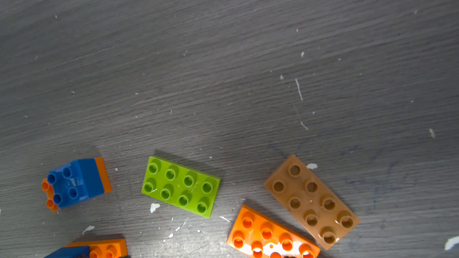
If your gaze crosses the photo side to side and lands on the blue brick near x=75, y=180 later than the green brick near x=176, y=185, which edge is it heading toward, right or left? -> Left.
To line the slanted orange brick near x=258, y=237 up horizontally with the green brick near x=176, y=185 in the image, which way should it slide, right or left? -> Left.
A mislabeled point sits on the blue brick near x=75, y=180 although it was supposed to mark the slanted orange brick near x=258, y=237. Is the mistake an offset to the right or left? -> Left.
If paint floods the photo upward from the bottom, does the slanted orange brick near x=258, y=237 stay clear of it longer than the blue brick near x=75, y=180? -> No.
